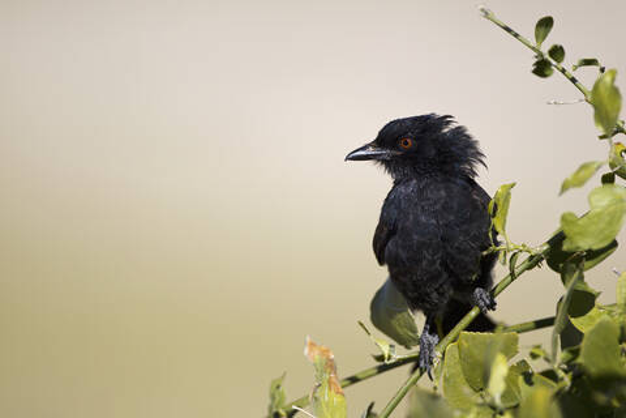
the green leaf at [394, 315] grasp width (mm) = 19
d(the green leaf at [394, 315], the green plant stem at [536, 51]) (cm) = 14.9
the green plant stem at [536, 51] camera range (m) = 0.377
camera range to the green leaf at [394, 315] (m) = 0.454
